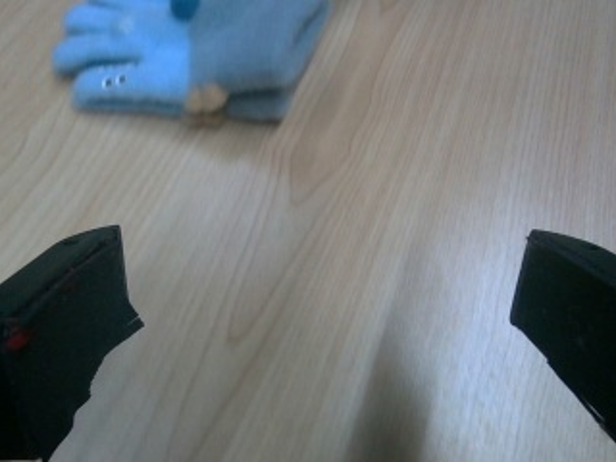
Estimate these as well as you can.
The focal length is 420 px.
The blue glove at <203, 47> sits 178mm from the camera.
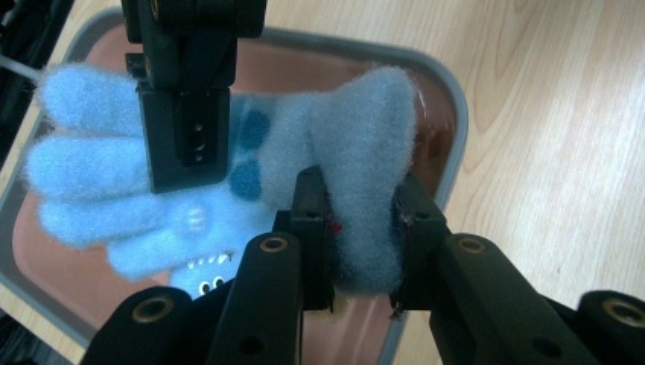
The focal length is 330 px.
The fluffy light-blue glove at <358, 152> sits 84mm from the camera.
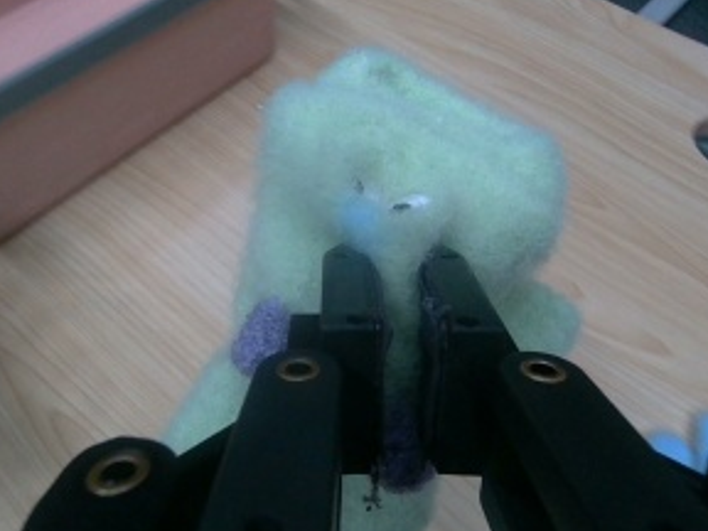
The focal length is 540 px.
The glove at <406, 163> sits 90mm from the camera.
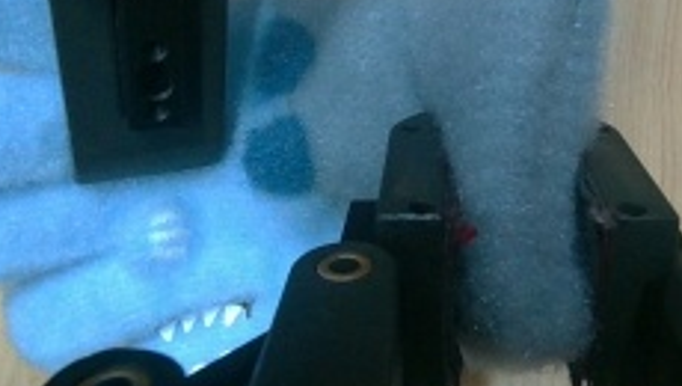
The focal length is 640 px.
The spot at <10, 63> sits 108mm from the camera.
